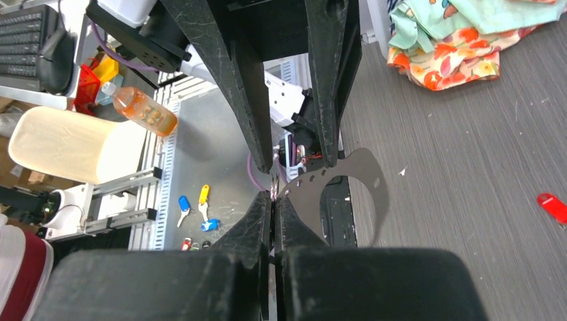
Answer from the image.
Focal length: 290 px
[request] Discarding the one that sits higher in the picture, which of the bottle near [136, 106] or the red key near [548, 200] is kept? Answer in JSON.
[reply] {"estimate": "the red key"}
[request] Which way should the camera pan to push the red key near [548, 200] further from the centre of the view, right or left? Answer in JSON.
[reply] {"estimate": "left"}
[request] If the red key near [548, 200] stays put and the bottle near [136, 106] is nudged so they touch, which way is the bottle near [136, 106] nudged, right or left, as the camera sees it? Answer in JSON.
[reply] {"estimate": "right"}
